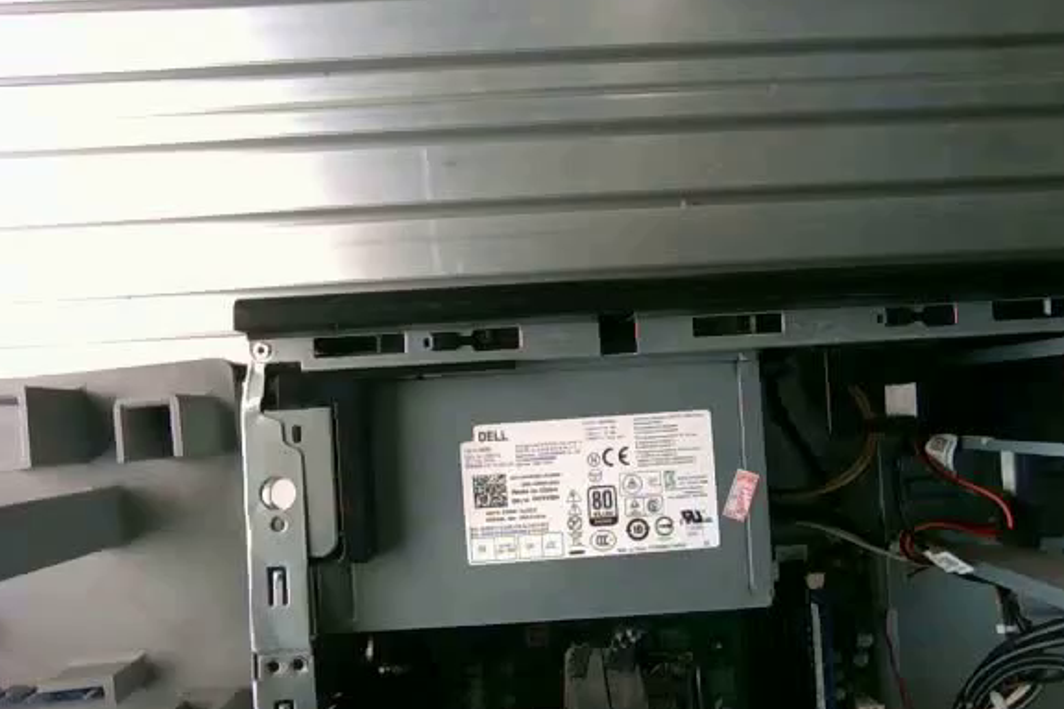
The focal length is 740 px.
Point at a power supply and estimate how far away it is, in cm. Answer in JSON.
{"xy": [562, 492], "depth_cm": 22.4}
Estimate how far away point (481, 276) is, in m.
0.383
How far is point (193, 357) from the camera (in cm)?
37.9
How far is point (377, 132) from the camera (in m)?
0.385
